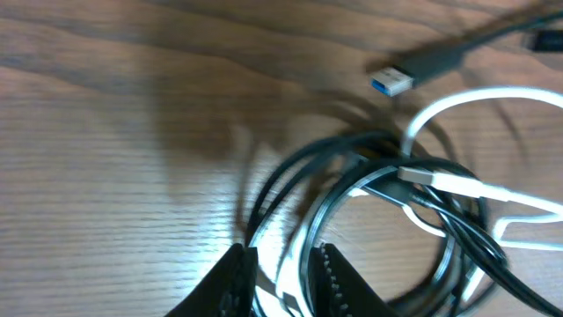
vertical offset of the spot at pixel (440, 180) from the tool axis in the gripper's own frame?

Go 1.9 centimeters up.

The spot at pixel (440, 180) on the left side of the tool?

No.

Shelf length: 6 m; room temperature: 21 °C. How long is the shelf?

6 m

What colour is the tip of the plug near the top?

Blue and silver

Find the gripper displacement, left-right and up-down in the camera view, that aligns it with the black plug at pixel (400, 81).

5.0 centimeters to the right and 4.9 centimeters up should do it.

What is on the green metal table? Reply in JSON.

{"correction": "The surface is brown and looks like wood, not green metal", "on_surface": ["black cables", "white cables"]}

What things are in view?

Black and white cables, a plug with a blue tip, a wood-grain surface and dark gripper fingers at the bottom edge.

